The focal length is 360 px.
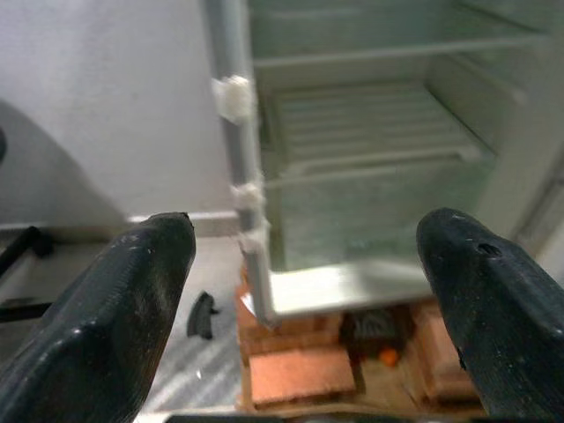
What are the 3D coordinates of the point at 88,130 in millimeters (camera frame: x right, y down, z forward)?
(-458, -191, 843)

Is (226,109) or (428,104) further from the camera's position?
(428,104)

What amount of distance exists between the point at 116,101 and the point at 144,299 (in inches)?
33.60

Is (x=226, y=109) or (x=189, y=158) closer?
(x=226, y=109)

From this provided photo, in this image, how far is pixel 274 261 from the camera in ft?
2.141

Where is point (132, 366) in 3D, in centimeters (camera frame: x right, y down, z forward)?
(-2.8, 2.9, 6.7)

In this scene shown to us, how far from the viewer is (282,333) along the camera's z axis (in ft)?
2.331

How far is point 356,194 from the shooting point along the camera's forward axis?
0.571 metres

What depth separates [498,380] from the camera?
6.8cm

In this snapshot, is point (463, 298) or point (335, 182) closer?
point (463, 298)

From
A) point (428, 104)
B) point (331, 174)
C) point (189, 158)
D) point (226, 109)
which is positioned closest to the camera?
point (226, 109)

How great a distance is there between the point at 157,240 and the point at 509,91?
589 millimetres

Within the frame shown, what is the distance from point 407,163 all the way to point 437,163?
0.047 m

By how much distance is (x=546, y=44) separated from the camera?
447mm

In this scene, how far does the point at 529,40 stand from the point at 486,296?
1.653ft

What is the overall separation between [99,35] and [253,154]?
0.545 m

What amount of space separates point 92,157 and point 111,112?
13.8cm

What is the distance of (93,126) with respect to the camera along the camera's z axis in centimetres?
83.6

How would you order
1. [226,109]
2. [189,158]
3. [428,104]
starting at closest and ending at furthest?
[226,109] → [428,104] → [189,158]

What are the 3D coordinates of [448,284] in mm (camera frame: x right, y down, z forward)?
(40, 17, 86)

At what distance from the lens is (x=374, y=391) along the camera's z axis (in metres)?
0.746

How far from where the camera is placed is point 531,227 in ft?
1.697

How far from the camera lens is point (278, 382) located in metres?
0.711
